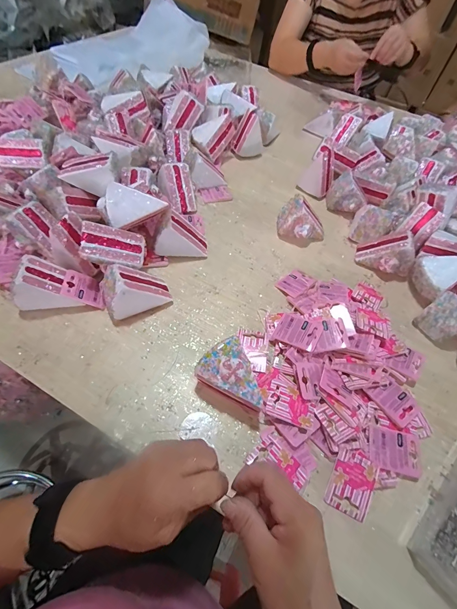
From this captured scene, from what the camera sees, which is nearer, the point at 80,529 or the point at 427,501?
the point at 80,529

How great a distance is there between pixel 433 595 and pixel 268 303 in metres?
0.371

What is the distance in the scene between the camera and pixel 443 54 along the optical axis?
1895 mm

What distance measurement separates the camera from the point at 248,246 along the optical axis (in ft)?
1.744

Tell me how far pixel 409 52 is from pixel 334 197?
0.768 m

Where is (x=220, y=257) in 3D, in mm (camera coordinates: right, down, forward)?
(-15, -82, 506)

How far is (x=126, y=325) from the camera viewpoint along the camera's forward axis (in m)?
0.416

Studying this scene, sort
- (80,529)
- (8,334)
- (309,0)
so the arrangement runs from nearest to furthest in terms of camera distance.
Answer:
(80,529), (8,334), (309,0)

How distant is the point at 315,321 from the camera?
412 millimetres

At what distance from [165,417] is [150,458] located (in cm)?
11.4

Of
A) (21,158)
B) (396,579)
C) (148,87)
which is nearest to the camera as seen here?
(396,579)

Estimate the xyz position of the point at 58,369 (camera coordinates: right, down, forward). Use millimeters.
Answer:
(-222, 85, 374)

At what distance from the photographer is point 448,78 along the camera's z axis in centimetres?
192.8

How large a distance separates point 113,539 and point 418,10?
1.601 meters

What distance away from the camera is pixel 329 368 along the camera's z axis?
390 millimetres

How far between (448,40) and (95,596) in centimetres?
296.3

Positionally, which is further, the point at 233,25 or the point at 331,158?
the point at 233,25

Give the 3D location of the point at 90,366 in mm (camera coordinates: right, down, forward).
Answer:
(-184, 82, 382)

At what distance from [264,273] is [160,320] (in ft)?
0.635

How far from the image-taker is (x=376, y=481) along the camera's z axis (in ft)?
1.080

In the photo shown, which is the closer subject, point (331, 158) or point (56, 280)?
point (56, 280)

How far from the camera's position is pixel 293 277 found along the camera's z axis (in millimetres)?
487

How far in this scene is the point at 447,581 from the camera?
0.960 ft
